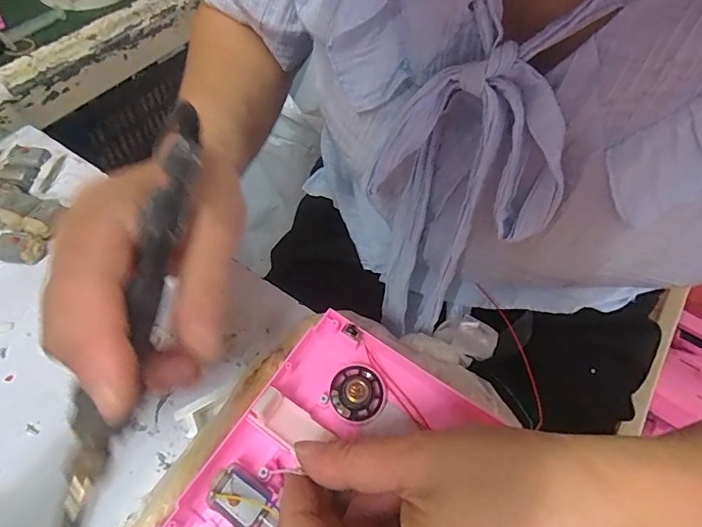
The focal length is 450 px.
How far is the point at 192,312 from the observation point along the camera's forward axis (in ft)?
0.573

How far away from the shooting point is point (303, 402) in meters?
0.246

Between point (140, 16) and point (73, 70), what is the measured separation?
102mm

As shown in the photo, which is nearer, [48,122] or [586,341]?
[586,341]

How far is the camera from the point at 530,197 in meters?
0.228

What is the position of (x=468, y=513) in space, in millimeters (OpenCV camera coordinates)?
(38, 80, 151)

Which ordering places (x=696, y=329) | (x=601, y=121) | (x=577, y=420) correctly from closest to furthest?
1. (x=601, y=121)
2. (x=577, y=420)
3. (x=696, y=329)

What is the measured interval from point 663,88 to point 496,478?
0.525ft

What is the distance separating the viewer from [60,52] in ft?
1.390

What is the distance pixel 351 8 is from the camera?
0.210 m

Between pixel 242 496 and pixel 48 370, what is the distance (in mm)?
158

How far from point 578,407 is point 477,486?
25.2 cm

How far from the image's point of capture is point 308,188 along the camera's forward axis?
45.1 cm

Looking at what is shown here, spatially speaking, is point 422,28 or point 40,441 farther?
point 40,441

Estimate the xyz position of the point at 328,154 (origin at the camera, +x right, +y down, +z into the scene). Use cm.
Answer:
(-2.2, -10.8, 43.1)

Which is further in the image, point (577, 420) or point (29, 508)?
point (577, 420)

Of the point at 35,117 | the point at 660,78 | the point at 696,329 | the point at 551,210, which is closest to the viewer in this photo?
the point at 660,78

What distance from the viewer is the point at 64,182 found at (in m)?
0.353

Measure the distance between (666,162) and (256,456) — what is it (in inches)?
9.19

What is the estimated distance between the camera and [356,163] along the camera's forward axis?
0.295 m

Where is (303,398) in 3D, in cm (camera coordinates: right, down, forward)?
(-2.6, 7.2, 24.8)

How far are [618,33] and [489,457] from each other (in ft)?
0.552

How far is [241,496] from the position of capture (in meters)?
0.208
